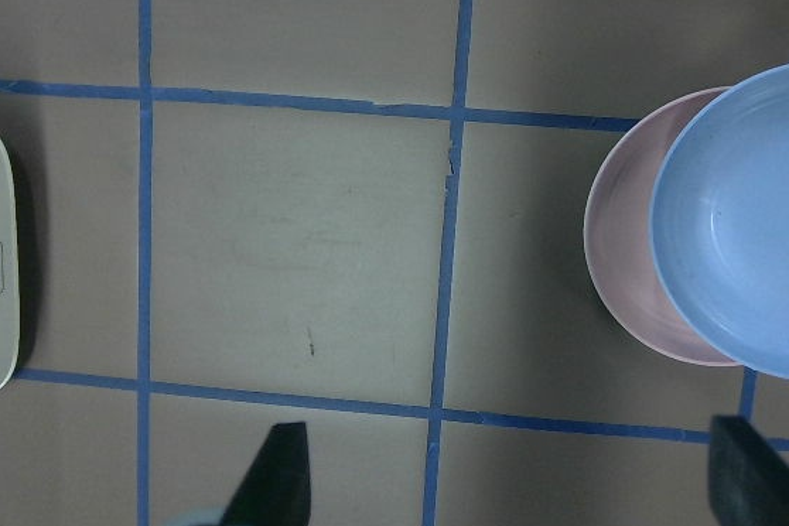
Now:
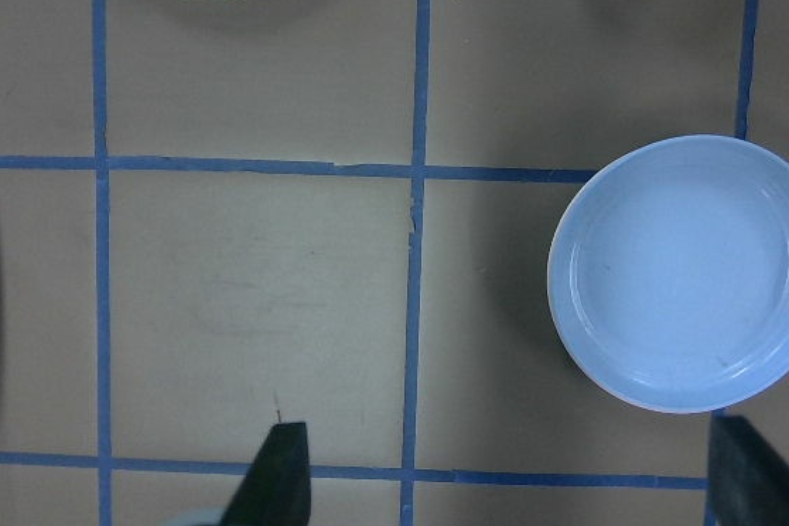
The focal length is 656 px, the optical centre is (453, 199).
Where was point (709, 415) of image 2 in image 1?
[741, 371]
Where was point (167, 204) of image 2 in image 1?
[208, 137]
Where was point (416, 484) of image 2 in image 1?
[444, 423]
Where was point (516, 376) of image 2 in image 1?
[548, 323]
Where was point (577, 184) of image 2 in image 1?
[618, 133]
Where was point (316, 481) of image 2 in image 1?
[346, 415]
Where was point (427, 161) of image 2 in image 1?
[468, 104]
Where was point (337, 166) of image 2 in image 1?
[376, 105]
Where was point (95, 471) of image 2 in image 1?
[134, 394]
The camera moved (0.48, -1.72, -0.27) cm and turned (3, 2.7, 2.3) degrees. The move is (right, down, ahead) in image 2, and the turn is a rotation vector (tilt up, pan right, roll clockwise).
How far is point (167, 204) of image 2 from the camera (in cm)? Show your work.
In image 1: (208, 137)
Lens distortion: small
Without the rotation = (208, 137) rotated by (-3, -2.7, -2.3) degrees = (171, 181)
Disparity in y = 181 − 204 = -23 px
Pixels from centre = 181 − 199 = -18 px
Depth = (focal length × move down − pixels from centre × move ahead) / disparity = (656 × (-1.72) − (-18) × (-0.27)) / (-23) = (-1128.32 − 4.86) / (-23) = -1133.18 / (-23) = 49.3 cm
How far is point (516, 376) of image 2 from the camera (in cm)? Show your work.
In image 1: (548, 323)
Lens distortion: small
Without the rotation = (548, 323) rotated by (-3, -2.7, -2.3) degrees = (523, 355)
Disparity in y = 355 − 376 = -21 px
Pixels from centre = 355 − 199 = 156 px
Depth = (focal length × move down − pixels from centre × move ahead) / disparity = (656 × (-1.72) − 156 × (-0.27)) / (-21) = (-1128.32 − (-42.12)) / (-21) = -1086.2 / (-21) = 51.7 cm
